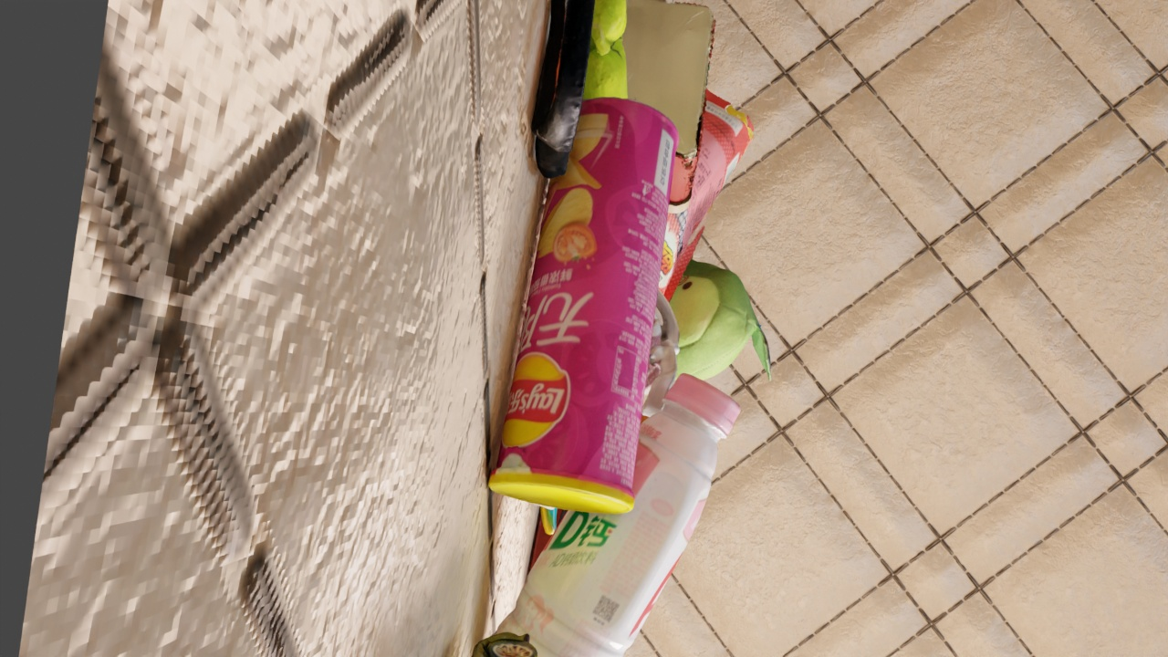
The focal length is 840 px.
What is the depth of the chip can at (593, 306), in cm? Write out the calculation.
Edge pixels: (609, 98), (559, 507)
True size across the line of sight ≈ 21.7 cm
Size in pixels = √((609 - 559)² + (507 - 98)²) = 412 px
Distance from the camera = focal length × true size / size in pixels = 840 × 21.7 / 412 = 44.2 cm
